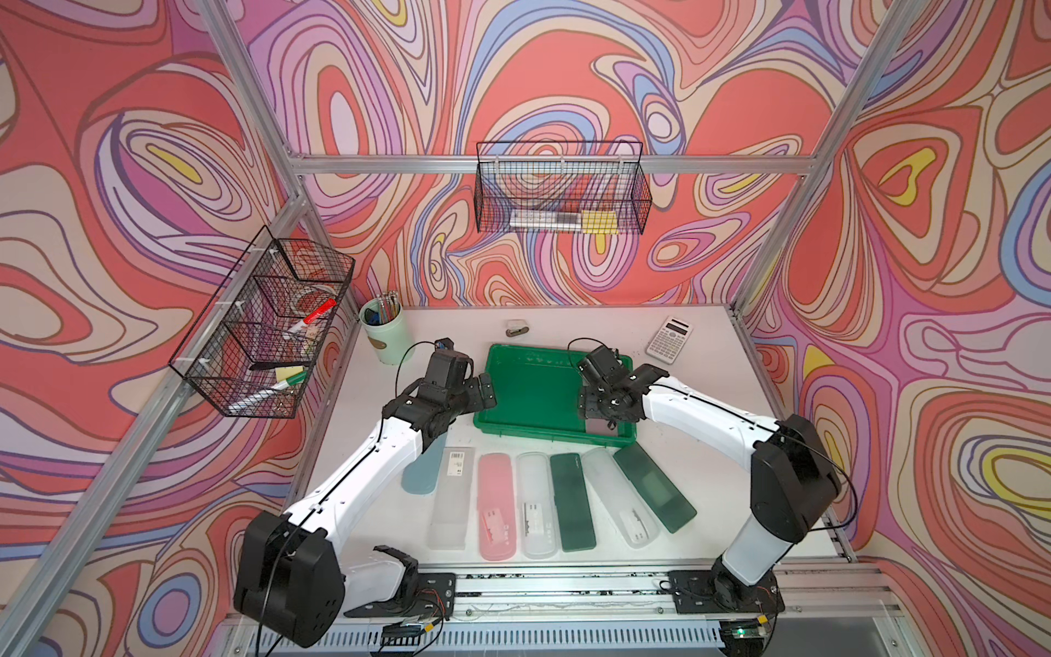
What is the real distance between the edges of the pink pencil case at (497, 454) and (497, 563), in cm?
22.2
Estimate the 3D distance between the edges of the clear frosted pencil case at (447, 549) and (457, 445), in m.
0.21
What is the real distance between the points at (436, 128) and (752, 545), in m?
0.97
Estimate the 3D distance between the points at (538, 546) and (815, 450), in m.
0.53
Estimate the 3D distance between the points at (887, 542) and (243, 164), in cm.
142.9
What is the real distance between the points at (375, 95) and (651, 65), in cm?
56.0
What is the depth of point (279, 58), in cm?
77.1
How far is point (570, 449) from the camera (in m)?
0.94
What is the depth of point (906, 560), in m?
0.72
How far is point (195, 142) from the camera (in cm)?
67.5
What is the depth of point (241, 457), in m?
0.79
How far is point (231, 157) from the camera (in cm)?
76.0
